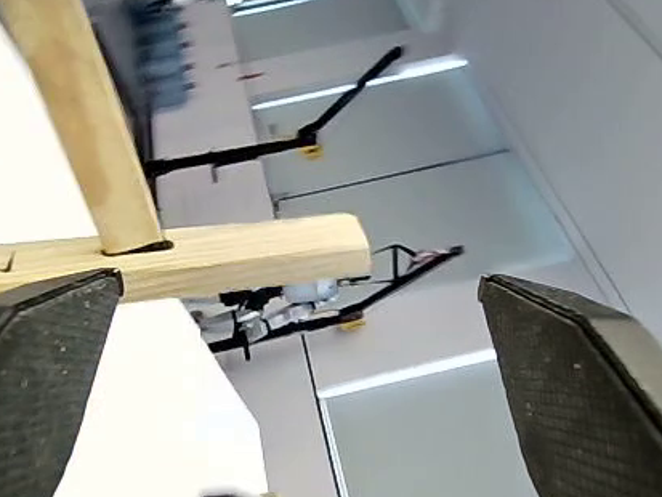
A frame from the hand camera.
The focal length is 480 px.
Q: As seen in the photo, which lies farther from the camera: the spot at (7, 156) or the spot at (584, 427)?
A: spot at (7, 156)
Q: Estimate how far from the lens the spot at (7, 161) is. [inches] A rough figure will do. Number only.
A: 13
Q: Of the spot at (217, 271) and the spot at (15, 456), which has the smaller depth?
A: spot at (15, 456)
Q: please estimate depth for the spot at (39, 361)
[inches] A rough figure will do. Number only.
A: 3
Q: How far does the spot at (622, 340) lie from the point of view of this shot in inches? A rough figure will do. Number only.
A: 3
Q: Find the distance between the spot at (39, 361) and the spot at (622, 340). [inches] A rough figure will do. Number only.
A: 3
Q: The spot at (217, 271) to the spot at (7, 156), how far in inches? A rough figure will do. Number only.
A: 11
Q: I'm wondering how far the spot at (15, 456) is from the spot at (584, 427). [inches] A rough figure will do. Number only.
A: 3
